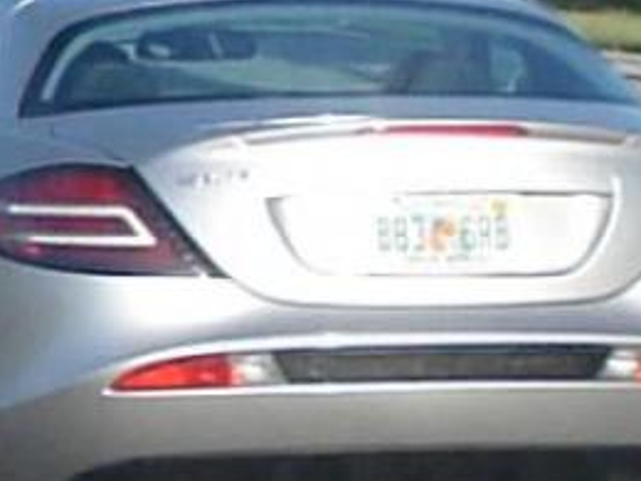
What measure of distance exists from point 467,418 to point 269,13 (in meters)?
1.55

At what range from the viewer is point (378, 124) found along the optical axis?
29.5 ft

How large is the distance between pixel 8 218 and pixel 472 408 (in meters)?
1.12

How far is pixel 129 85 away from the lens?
31.5ft

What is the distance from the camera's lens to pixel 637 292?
356 inches

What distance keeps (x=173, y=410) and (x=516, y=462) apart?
0.78 metres

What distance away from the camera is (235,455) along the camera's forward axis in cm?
882

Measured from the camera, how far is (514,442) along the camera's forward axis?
8.89 meters

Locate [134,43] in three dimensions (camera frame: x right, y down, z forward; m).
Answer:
(-0.45, -0.48, 9.82)

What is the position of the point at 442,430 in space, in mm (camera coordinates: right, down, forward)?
(267, 416, 8836)

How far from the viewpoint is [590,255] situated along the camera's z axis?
9020 millimetres

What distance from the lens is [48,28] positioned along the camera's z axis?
9.86 metres

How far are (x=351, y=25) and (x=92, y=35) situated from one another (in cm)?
65

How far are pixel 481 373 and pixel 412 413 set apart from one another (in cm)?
18

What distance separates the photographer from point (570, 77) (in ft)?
32.3

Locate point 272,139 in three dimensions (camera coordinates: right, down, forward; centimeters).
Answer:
(-11, -22, 894)

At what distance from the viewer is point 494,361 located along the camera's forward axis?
29.1ft

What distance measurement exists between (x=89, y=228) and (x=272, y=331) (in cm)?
47
